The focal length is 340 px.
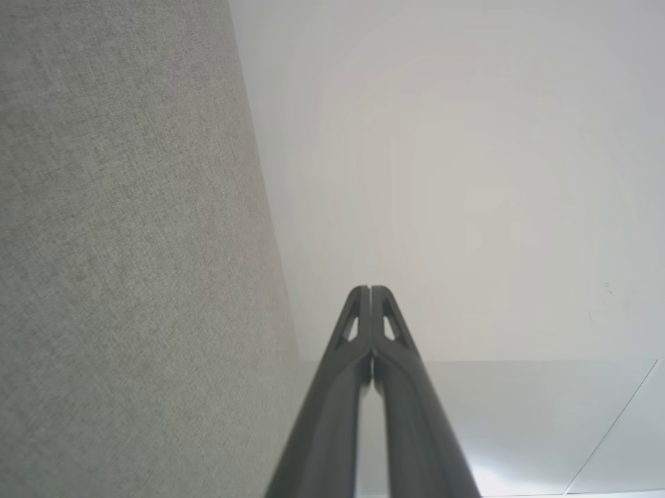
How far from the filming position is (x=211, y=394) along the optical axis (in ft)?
0.914

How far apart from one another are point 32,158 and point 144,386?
13.2 cm

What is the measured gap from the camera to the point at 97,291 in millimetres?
176

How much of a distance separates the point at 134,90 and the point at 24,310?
0.124 metres

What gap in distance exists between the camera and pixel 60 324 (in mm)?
159

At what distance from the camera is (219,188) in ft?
0.947

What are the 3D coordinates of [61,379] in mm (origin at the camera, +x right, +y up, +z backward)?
(-117, -57, -160)

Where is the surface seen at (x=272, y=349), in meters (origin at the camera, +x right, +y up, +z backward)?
(-0.071, -0.122, -0.429)

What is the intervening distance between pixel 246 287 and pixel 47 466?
20.1cm

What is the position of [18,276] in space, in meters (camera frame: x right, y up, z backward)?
(-0.120, -0.010, -0.141)

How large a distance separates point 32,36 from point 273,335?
35.5cm

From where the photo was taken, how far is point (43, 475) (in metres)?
0.154

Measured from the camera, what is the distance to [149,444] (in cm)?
21.4

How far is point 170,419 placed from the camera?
0.232 m

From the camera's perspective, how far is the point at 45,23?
0.477ft

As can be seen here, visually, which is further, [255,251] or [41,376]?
[255,251]

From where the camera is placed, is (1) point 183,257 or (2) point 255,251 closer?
(1) point 183,257

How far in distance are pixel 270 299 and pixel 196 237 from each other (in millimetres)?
178

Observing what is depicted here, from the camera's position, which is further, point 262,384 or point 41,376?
point 262,384

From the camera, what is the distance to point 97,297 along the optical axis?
0.176 meters

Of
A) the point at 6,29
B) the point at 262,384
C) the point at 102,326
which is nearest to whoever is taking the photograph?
the point at 6,29

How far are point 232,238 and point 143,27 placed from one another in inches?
6.44

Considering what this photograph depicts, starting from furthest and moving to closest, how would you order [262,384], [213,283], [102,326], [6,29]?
1. [262,384]
2. [213,283]
3. [102,326]
4. [6,29]
